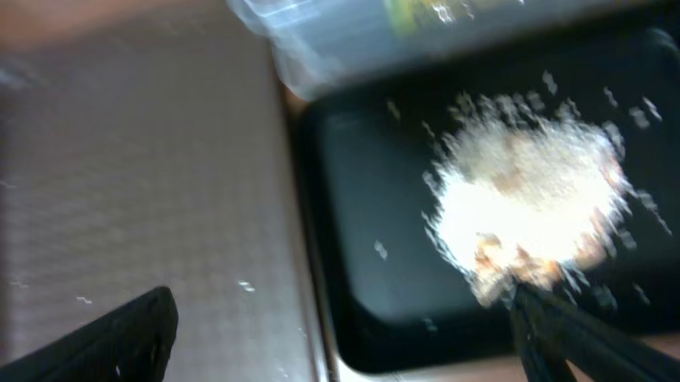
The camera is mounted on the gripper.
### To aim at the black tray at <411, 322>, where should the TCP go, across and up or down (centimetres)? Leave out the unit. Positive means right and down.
(+5.3, +11.6)

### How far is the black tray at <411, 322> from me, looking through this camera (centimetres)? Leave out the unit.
24.5

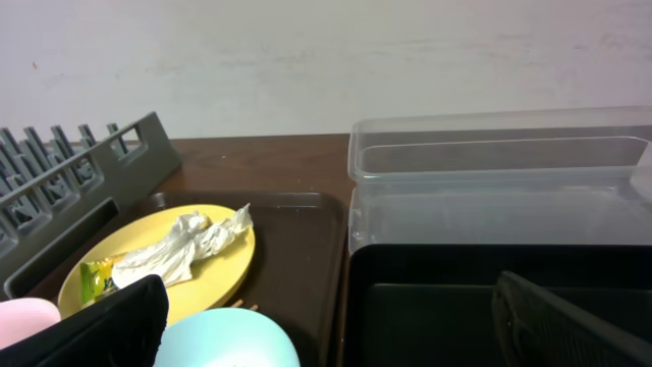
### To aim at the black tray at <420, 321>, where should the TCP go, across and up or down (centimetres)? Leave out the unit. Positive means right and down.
(+7.9, +14.6)

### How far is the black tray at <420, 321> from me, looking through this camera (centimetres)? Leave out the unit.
27.1

